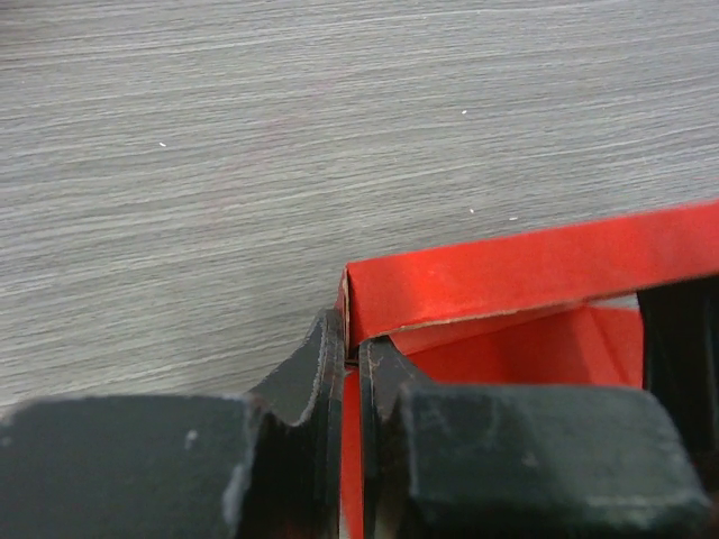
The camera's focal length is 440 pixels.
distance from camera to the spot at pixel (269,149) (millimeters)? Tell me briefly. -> 214 millimetres, roughly.
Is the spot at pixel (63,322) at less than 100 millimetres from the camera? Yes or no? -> no
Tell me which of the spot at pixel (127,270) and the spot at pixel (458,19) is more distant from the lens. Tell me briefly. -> the spot at pixel (458,19)
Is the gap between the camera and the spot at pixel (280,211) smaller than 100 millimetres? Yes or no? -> no
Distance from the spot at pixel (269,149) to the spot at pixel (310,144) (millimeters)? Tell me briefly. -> It comes to 20 millimetres.
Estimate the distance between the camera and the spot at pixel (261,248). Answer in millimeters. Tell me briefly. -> Estimated at 200 millimetres.
